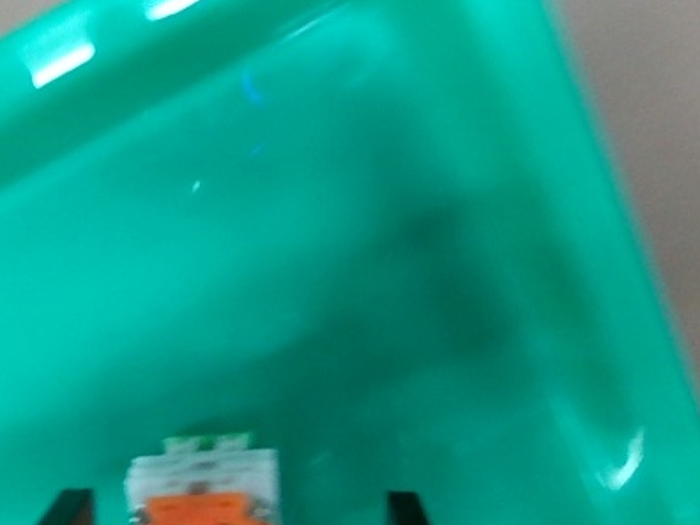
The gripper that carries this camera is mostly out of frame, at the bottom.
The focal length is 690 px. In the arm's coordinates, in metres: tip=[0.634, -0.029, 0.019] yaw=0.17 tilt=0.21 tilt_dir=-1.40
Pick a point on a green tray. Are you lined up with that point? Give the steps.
Green tray: pixel (283, 188)
Spot straight below the gripper: (240, 521)
Gap right in the image ≈ 0.012 m
Gap up in the image ≈ 0.075 m
Image right, in the arm's axes = (cos(yaw), sin(yaw)) = (cos(0.17), sin(0.17)) = (0.986, 0.169)
Image up, in the arm's axes = (-sin(yaw), cos(yaw)) = (-0.169, 0.986)
Move = gap right × image right + gap up × image up = 0.012 × (0.986, 0.169) + 0.075 × (-0.169, 0.986) = (-0.001, 0.076) m
Goal = tip + move = (0.634, -0.029) + (-0.001, 0.076) = (0.633, 0.047) m
Length of the move = √((-0.001)² + 0.076²) = 0.076 m
Lined up (within 0.02 m)? 0.076 ≥ 0.02, so no
